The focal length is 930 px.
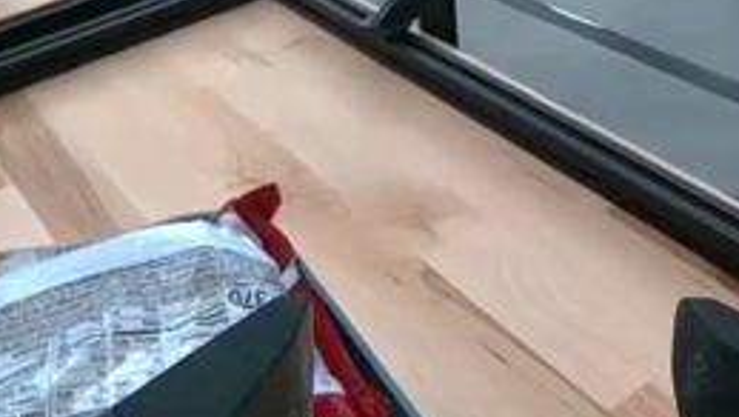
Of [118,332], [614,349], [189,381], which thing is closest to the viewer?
[189,381]

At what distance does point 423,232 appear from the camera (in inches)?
18.17

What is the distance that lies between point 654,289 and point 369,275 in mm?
130

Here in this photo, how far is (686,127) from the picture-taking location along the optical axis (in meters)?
2.124

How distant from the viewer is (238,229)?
0.971 feet

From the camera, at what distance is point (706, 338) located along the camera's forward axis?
9.6 centimetres

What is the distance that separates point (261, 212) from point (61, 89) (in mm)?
367

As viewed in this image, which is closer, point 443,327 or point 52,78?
point 443,327

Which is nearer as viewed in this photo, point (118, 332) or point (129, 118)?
point (118, 332)

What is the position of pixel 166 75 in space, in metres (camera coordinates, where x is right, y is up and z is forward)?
(-0.133, 0.088, 0.623)

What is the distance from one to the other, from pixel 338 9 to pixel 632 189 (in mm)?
276

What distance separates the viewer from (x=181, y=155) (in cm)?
54.2

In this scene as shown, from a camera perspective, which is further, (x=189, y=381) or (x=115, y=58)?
(x=115, y=58)

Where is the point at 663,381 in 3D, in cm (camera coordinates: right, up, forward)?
(11.7, -6.9, 36.9)

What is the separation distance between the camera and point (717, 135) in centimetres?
208.0

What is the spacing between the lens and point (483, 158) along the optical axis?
506 millimetres

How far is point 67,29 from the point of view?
2.172 ft

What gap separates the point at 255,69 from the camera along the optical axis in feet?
2.024

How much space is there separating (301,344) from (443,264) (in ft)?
1.124

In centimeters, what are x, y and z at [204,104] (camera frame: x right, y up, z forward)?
(-10.2, 6.5, 58.5)

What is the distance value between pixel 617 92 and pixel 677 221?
1915 mm

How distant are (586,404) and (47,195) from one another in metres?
0.318

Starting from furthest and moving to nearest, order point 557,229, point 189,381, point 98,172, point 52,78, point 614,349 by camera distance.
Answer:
point 52,78, point 98,172, point 557,229, point 614,349, point 189,381
